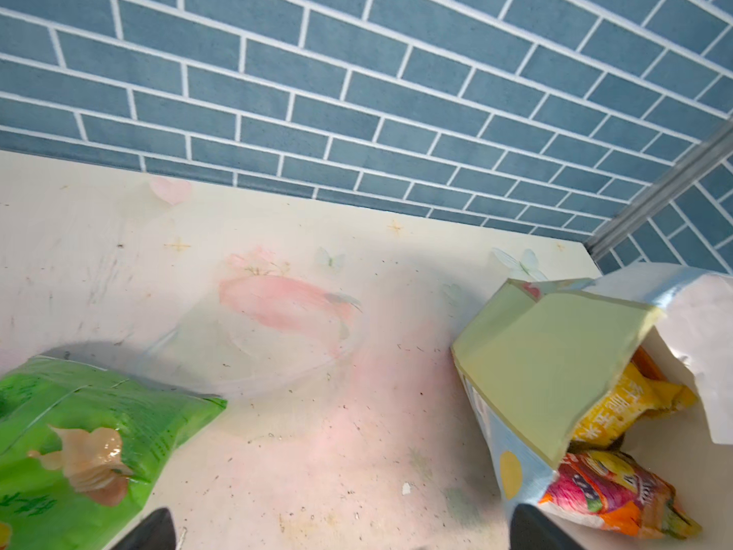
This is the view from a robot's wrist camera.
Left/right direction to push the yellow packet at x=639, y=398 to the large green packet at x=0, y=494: left.
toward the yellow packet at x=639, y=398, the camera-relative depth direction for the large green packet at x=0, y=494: farther
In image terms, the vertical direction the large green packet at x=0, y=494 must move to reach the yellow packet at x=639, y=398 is up.
